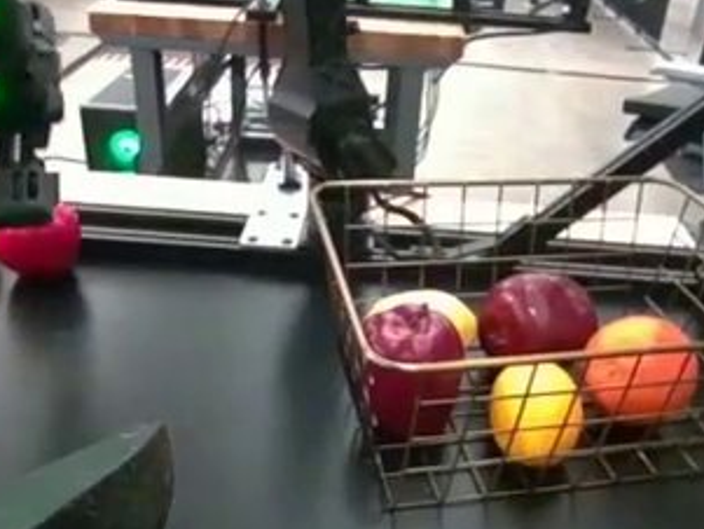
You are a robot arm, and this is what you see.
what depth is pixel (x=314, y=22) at I'd estimate 57.5 cm.
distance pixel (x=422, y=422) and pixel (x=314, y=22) My estimate is 30.9 cm.
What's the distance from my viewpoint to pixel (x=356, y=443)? Somewhere near 47.2 cm.
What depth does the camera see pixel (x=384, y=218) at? Approximately 66.3 cm.
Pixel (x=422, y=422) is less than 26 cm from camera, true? No.
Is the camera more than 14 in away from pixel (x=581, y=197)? Yes.
